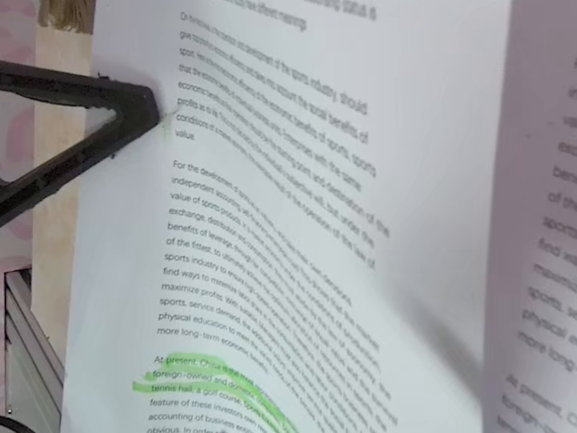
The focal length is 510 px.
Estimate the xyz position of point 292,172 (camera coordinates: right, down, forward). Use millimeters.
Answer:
(2, -13, 168)

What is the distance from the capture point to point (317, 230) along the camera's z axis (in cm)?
16.2

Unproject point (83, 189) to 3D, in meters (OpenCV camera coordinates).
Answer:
(-0.077, -0.012, 0.237)

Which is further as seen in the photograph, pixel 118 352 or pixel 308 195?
pixel 118 352

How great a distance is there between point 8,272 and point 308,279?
57.8cm

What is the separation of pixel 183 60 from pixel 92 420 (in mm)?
156

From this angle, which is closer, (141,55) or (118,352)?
(141,55)

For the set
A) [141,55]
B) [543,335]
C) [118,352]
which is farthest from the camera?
[118,352]

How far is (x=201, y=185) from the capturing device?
232mm

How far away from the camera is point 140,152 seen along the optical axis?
236 millimetres

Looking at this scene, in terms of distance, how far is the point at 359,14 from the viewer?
0.340 ft

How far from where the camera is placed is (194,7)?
0.206 metres

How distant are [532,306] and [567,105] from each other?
0.173 ft

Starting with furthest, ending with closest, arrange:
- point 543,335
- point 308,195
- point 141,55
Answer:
1. point 141,55
2. point 308,195
3. point 543,335

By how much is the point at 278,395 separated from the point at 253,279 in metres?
0.046

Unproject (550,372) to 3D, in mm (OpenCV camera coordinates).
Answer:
(70, 40, 129)

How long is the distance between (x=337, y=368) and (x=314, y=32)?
10.0 cm

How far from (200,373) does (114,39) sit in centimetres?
14.4

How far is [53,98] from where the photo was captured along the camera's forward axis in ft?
0.690

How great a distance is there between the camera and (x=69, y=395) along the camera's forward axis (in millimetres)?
269

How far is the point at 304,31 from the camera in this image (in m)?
0.132

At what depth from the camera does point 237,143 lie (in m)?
0.201
